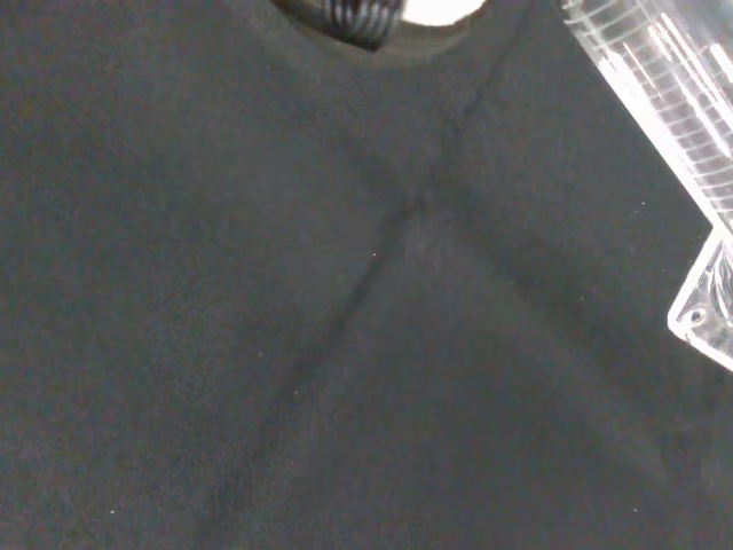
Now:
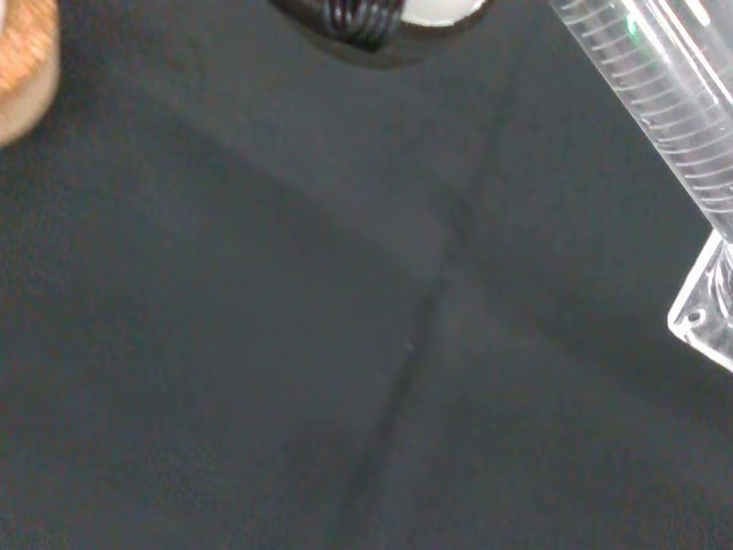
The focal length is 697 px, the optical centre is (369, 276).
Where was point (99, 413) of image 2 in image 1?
[46, 257]
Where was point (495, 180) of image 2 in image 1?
[483, 101]
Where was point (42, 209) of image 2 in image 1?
[12, 21]
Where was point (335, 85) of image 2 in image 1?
out of view
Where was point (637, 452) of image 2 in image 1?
[551, 388]
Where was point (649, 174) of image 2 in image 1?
[624, 129]
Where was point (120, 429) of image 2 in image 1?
[67, 278]
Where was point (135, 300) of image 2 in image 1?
[100, 145]
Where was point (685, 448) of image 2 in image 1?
[592, 393]
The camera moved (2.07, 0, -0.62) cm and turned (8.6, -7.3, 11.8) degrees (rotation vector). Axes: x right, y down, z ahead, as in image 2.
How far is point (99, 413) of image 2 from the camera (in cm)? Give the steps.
Match in image 1: (46, 257)
Lens distortion: small
Corrected for the turn = (46, 257) rotated by (-8.6, 7.3, -11.8) degrees = (158, 415)
Parallax in x = 158 - 99 = 59 px
Pixels from centre = 158 - 369 = -211 px
Depth = (focal length · move right - pixels from centre · move ahead) / parallax = (697 · 2.07 - (-211) · (-0.62)) / 59 = (1442.79 - 130.82) / 59 = 1311.97 / 59 = 22.2 cm
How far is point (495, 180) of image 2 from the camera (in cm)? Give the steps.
Match in image 1: (483, 101)
Lens distortion: small
Corrected for the turn = (483, 101) rotated by (-8.6, 7.3, -11.8) degrees = (544, 177)
Parallax in x = 544 - 495 = 49 px
Pixels from centre = 544 - 369 = 175 px
Depth = (focal length · move right - pixels from centre · move ahead) / parallax = (697 · 2.07 - 175 · (-0.62)) / 49 = (1442.79 - (-108.5)) / 49 = 1551.29 / 49 = 31.7 cm
